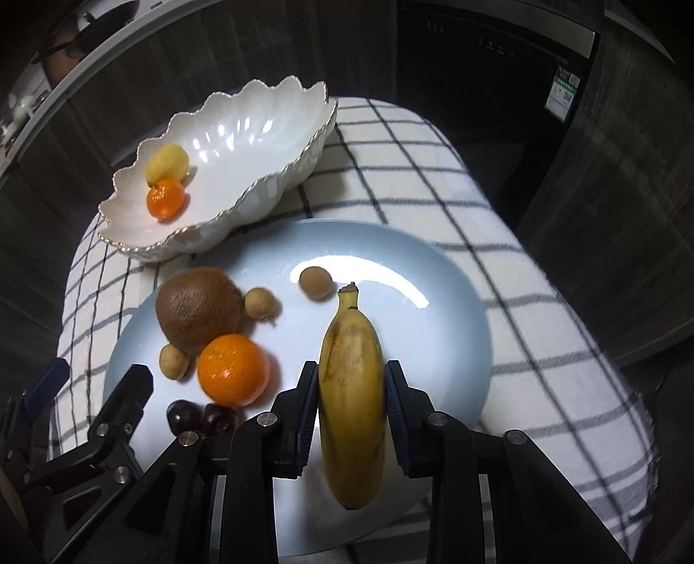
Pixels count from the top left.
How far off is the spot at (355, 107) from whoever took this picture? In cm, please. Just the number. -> 31.7
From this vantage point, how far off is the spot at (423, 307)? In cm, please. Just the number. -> 17.7
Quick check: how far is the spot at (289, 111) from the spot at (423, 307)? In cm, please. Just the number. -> 28.4
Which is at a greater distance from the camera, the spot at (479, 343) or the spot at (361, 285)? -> spot at (361, 285)
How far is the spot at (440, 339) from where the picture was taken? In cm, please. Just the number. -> 16.5
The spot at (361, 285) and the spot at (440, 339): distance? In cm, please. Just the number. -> 6.8
